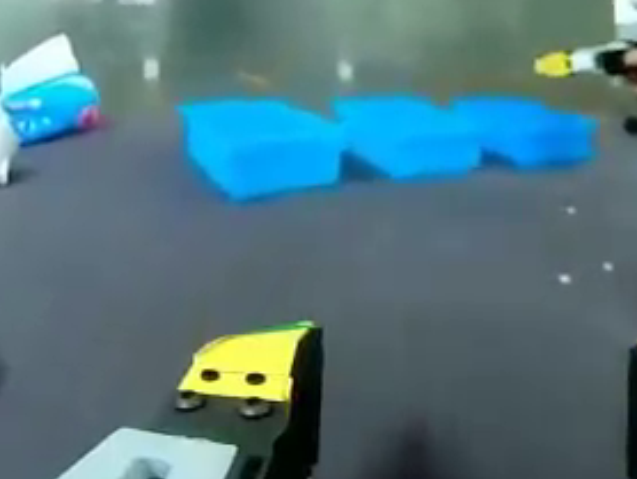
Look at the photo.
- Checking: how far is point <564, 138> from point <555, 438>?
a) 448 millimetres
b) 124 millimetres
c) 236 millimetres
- a
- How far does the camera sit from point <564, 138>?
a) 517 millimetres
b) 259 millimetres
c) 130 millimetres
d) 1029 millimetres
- a
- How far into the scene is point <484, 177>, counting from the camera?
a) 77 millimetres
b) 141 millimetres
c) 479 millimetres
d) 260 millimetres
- c
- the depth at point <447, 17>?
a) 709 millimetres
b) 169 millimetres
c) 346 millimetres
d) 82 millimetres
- a
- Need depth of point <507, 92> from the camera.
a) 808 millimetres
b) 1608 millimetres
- a
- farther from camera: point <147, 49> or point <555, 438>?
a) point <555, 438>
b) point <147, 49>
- b
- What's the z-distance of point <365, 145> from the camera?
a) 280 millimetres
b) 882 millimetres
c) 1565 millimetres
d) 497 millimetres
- d
